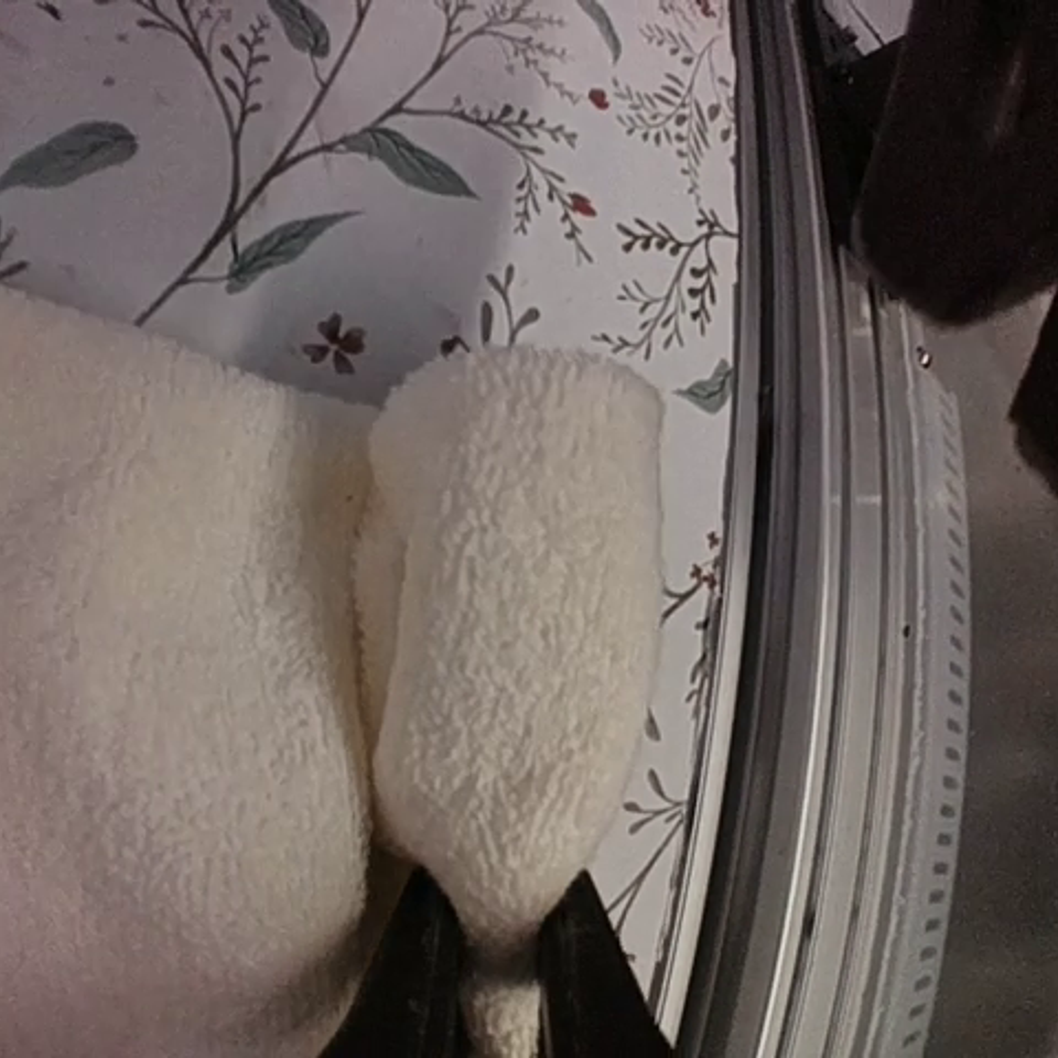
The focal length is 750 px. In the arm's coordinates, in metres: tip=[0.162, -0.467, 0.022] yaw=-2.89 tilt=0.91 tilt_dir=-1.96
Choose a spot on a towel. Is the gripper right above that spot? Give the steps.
Towel: at (166, 629)
Where the gripper would land: (498, 898)
Gap right in the image: about -0.043 m
Gap up in the image: about 0.035 m
Image right, in the arm's axes = (cos(yaw), sin(yaw)) = (cos(-2.89), sin(-2.89)) = (-0.969, -0.249)
Image up, in the arm's axes = (-sin(yaw), cos(yaw)) = (0.249, -0.969)
Move = gap right * image right + gap up * image up = -0.043 * (-0.969, -0.249) + 0.035 * (0.249, -0.969) = (0.050, -0.023) m
Goal = tip + move = (0.162, -0.467) + (0.050, -0.023) = (0.212, -0.490) m
Length of the move = sqrt(0.050^2 + (-0.023)^2) = 0.055 m
Lined up (within 0.02 m)? 0.055 >= 0.02, so no
